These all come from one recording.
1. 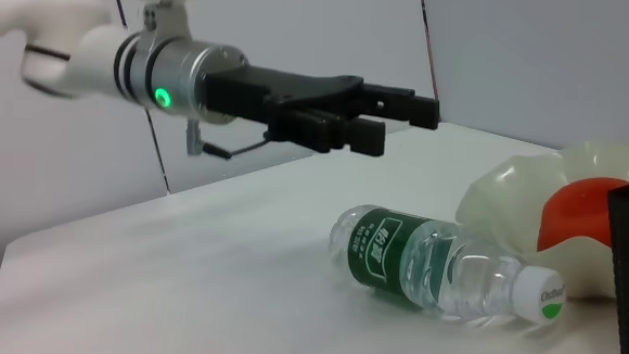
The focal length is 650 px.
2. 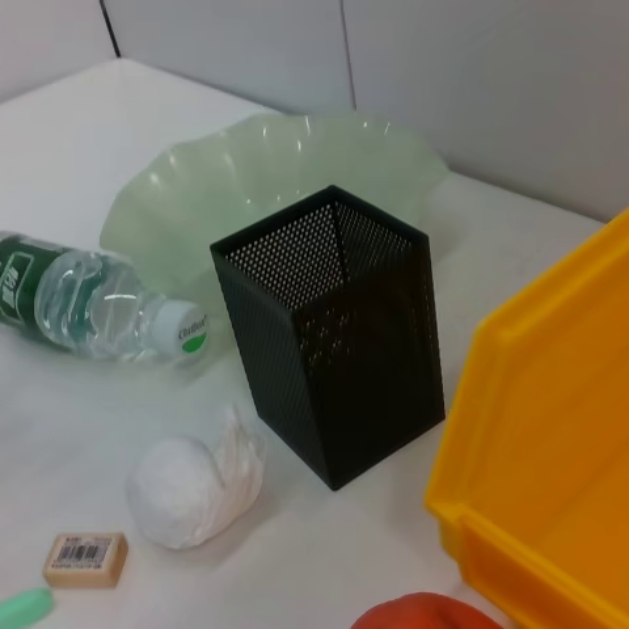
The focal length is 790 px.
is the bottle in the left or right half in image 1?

Right.

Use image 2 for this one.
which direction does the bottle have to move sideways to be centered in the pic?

Right.

